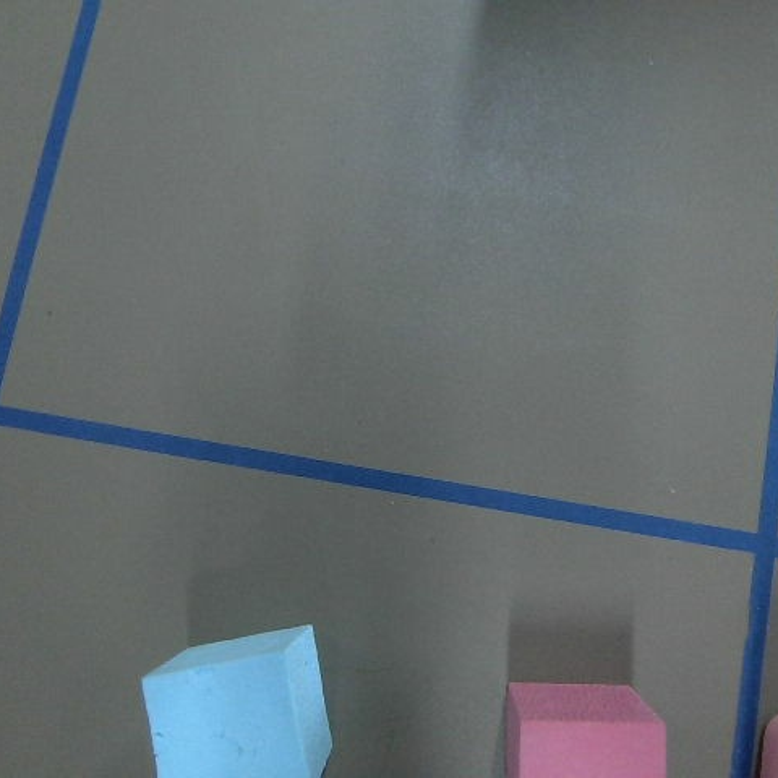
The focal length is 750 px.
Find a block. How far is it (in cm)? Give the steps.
Location: (235, 705)
Edges: (151, 728), (323, 699)
Size in pixels = √((323 - 151)² + (728 - 699)²) = 174 px
Physical size ≈ 7.6 cm
Depth = focal length × physical size / size in pixels = 750 × 7.6 / 174 = 32.8 cm
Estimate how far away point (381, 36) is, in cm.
40.8
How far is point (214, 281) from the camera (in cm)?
39.2
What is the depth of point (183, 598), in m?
0.373
